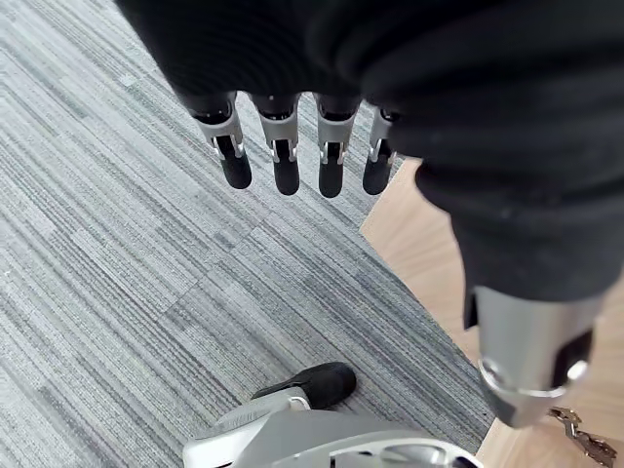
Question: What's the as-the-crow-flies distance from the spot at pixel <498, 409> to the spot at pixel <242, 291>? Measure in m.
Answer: 0.516

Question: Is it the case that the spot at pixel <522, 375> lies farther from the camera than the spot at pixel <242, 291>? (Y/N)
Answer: N

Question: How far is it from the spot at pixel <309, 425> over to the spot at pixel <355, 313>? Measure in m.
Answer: 0.420

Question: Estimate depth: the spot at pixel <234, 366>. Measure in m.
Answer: 0.521

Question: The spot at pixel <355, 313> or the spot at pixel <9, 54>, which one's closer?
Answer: spot at pixel <355, 313>

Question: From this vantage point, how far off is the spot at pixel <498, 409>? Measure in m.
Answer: 0.099

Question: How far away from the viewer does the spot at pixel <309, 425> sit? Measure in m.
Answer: 0.172

